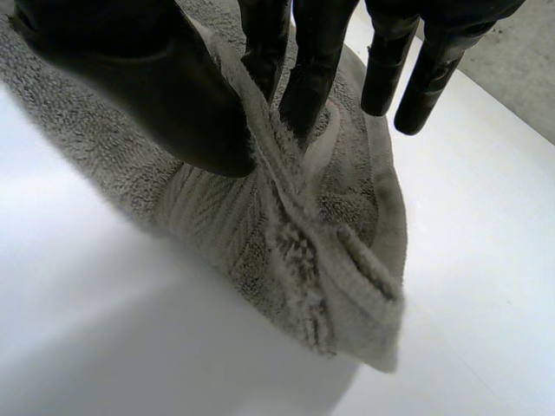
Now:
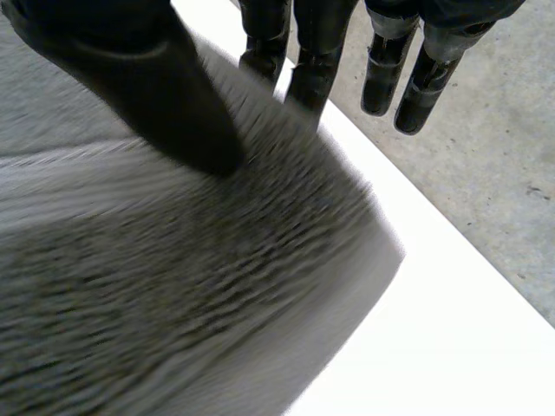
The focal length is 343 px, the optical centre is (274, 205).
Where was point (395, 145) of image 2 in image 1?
[485, 71]
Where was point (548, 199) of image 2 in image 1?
out of view
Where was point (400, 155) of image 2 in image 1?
[490, 80]
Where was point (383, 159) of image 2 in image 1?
[474, 85]
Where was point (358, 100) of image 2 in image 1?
hidden
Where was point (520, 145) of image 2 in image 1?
out of view
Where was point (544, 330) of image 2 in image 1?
out of view
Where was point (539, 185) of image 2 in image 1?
out of view
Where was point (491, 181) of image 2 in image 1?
out of view
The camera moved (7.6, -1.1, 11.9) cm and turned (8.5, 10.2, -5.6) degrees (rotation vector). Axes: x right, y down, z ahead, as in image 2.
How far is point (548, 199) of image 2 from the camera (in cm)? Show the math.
Same point in image 1: out of view, so can't triangulate
Depth by eye ≈ 44.2 cm
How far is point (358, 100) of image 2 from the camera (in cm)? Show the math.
Same point in image 1: hidden, so can't triangulate
Depth by eye ≈ 56.9 cm
